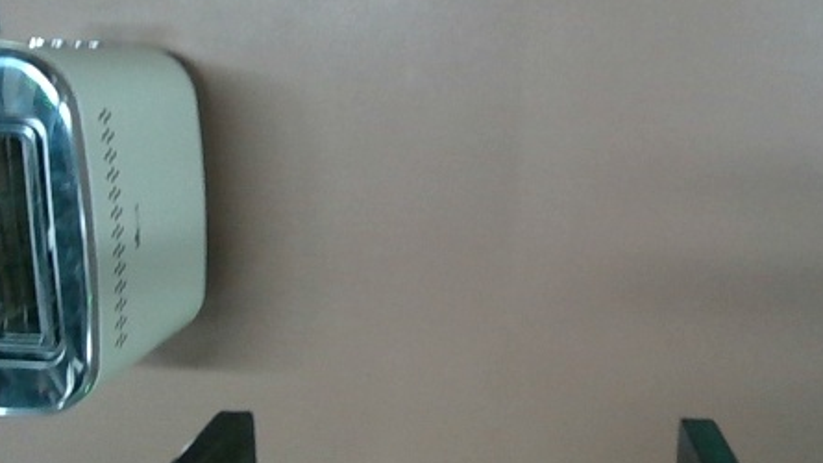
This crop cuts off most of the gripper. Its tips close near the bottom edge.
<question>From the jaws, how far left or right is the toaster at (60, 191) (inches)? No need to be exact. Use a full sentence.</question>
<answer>The horizontal offset in the image from the tool tip to the toaster at (60, 191) is 11 in to the left.</answer>
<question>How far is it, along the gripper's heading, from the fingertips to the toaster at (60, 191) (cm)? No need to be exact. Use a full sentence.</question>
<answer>Projected onto the approach axis, the distance from the fingertips to the toaster at (60, 191) comes to 29 cm.</answer>
